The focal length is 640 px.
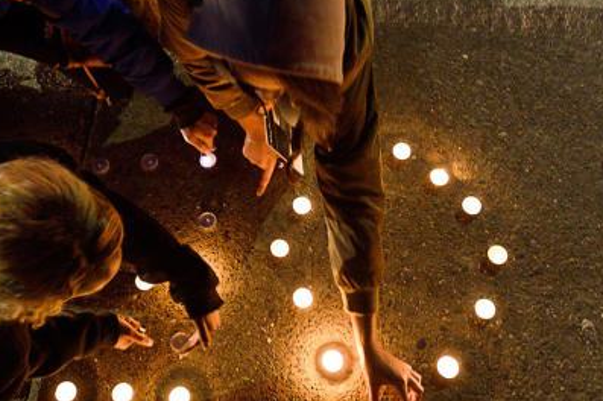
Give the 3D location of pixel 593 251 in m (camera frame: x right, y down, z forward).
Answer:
(1.28, 0.22, 2.81)

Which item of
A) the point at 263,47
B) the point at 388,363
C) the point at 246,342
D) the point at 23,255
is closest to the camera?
the point at 263,47

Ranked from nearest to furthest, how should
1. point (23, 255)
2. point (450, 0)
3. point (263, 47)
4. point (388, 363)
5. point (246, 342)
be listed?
1. point (263, 47)
2. point (23, 255)
3. point (388, 363)
4. point (246, 342)
5. point (450, 0)

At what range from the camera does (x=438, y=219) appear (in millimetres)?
2910

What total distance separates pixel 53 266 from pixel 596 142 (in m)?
2.51

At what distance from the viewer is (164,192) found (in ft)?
10.0

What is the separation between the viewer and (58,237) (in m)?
1.63

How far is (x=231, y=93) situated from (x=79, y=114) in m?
1.25

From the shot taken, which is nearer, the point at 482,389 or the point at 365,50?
the point at 365,50

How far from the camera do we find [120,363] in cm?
269

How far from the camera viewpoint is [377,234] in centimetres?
191

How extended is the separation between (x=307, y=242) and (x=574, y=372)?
48.7 inches

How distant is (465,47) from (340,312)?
1532mm

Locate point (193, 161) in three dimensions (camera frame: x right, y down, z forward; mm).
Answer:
(-530, -188, 3105)

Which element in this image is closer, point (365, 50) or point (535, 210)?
point (365, 50)

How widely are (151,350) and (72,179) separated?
3.90 feet

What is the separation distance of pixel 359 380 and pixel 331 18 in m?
1.76

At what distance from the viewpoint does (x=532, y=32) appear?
3.32 m

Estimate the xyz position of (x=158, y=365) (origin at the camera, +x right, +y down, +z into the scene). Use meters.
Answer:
(-0.61, 0.70, 2.68)

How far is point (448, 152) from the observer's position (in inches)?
120

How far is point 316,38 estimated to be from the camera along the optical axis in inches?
49.8

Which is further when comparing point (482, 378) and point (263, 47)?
point (482, 378)

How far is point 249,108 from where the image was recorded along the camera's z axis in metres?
2.45
